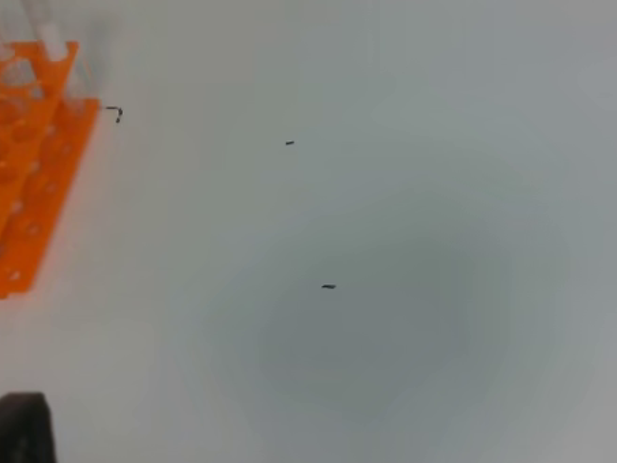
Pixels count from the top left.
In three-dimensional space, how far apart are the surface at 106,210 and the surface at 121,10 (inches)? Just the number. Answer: 8.7
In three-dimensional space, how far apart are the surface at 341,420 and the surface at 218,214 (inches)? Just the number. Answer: 6.4
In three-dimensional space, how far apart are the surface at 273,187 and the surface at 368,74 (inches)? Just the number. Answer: 5.1
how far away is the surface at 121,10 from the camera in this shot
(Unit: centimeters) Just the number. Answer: 67.1
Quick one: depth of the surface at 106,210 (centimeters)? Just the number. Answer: 52.4
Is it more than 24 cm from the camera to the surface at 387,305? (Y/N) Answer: Y
